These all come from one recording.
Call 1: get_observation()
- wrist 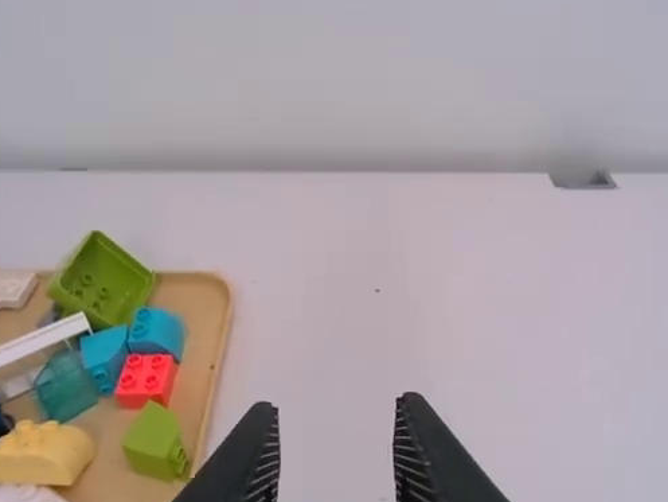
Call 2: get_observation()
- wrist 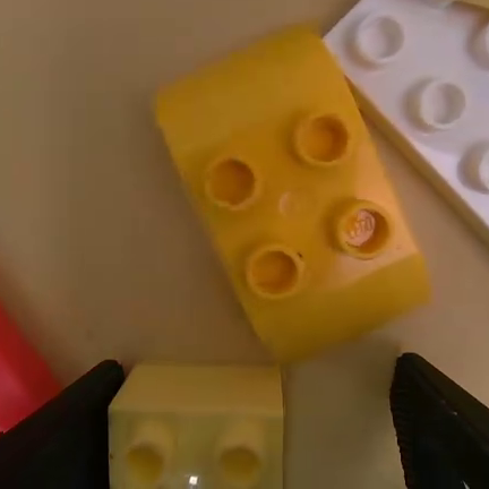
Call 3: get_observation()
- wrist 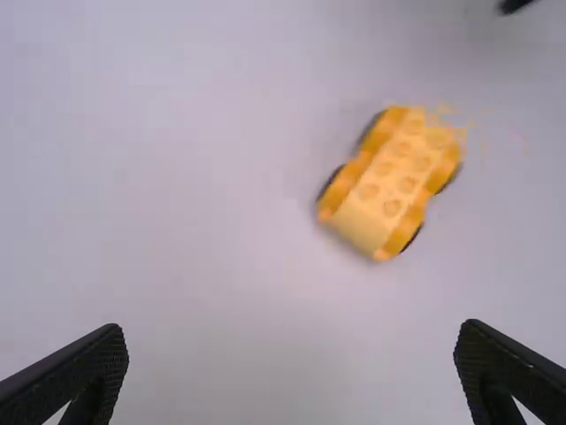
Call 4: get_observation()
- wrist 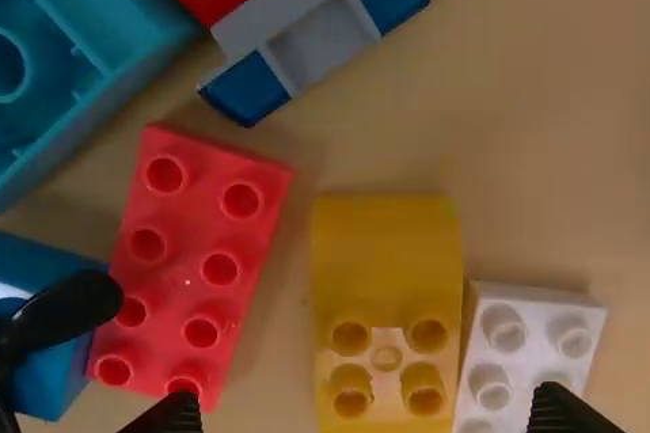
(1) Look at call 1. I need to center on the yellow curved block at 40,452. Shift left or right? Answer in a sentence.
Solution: To bring the tool in line with the yellow curved block at 40,452, nudge it left.
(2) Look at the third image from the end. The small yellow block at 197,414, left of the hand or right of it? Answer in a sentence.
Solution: In the photo, the small yellow block at 197,414 is found to the left of the gripper.
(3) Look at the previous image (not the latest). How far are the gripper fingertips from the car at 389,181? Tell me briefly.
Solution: Distance from the fingertips to the car at 389,181: 120 mm.
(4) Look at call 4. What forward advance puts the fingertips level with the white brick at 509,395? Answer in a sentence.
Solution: The gripper's remaining advance to be level with the white brick at 509,395 is 28 mm.
